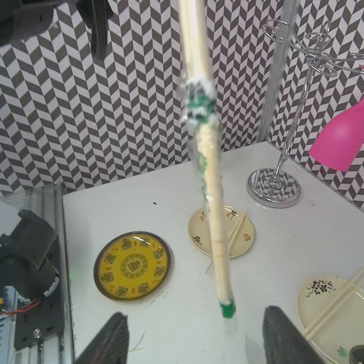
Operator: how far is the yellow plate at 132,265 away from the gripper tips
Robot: Around 418 millimeters to the yellow plate at 132,265.
